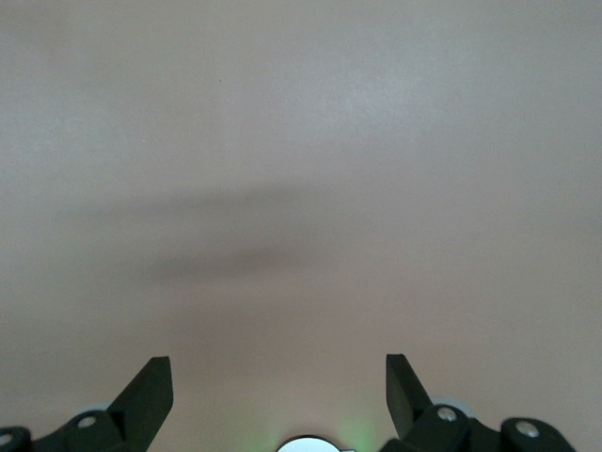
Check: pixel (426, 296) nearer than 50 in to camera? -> Yes
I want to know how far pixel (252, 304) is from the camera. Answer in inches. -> Estimated at 25.5 in.
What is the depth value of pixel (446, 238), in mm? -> Somewhere near 609 mm.
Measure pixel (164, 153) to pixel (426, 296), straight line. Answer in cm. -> Around 50.4 cm.
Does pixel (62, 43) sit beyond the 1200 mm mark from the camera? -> No
